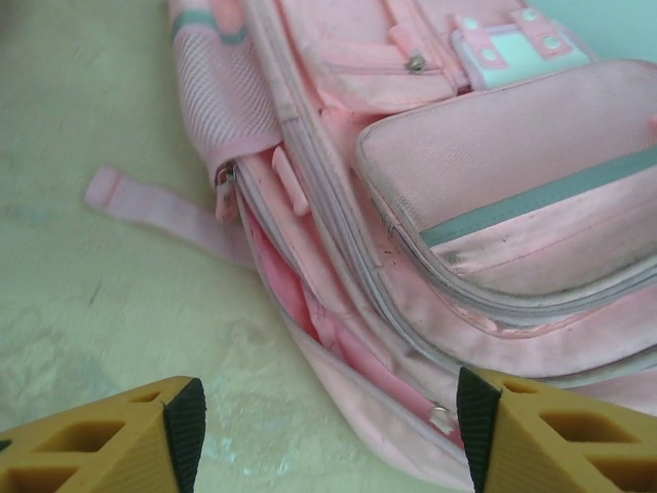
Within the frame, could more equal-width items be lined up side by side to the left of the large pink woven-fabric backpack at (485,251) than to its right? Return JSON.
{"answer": "yes"}
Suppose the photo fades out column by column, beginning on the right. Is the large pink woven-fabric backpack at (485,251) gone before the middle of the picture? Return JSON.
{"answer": "yes"}
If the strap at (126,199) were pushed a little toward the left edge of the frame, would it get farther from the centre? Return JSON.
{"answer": "yes"}
